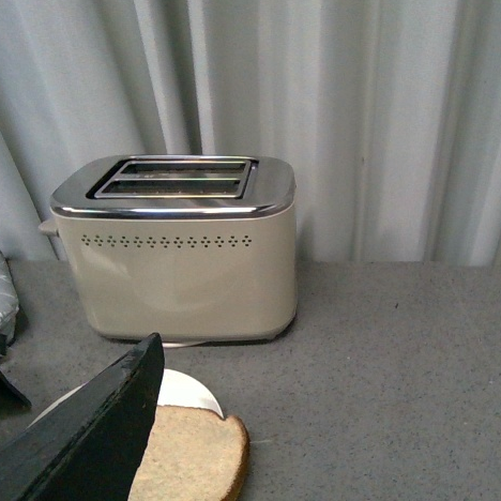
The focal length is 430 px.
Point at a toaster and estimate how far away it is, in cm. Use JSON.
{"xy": [179, 241], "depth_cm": 41.4}
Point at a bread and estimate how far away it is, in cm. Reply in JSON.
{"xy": [198, 452], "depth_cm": 34.9}
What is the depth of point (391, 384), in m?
0.445
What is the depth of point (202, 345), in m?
0.499
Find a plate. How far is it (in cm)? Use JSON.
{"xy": [181, 391], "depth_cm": 42.2}
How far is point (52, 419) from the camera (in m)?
0.070
